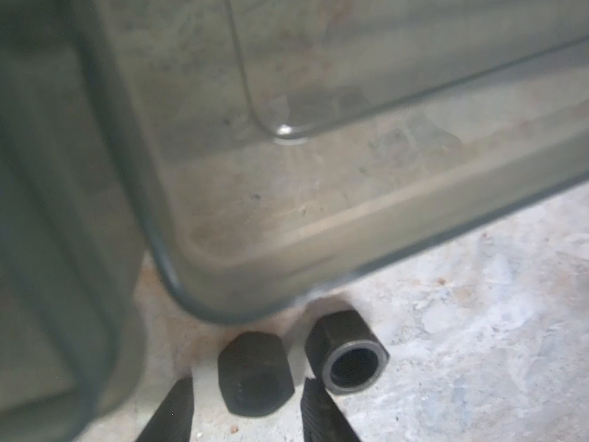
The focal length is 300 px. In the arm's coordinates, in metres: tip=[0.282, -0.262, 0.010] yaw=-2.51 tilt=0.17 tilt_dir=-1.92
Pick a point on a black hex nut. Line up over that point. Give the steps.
Black hex nut: pixel (255, 372)
Spot straight below the gripper: (249, 392)
Error right in the picture ≈ 0.001 m
Error up in the picture ≈ 0.014 m
Picture right, in the arm's axes = (cos(yaw), sin(yaw)) = (cos(-2.51), sin(-2.51)) = (-0.807, -0.590)
Picture up, in the arm's axes = (-sin(yaw), cos(yaw)) = (0.590, -0.807)
Move = error right × picture right + error up × picture up = 0.001 × (-0.807, -0.590) + 0.014 × (0.590, -0.807) = (0.007, -0.012) m
Goal = tip + move = (0.282, -0.262) + (0.007, -0.012) = (0.289, -0.274) m
Distance to move = √(0.007² + (-0.012)²) = 0.014 m
Lined up already (within 0.02 m)? 0.014 < 0.02, so yes
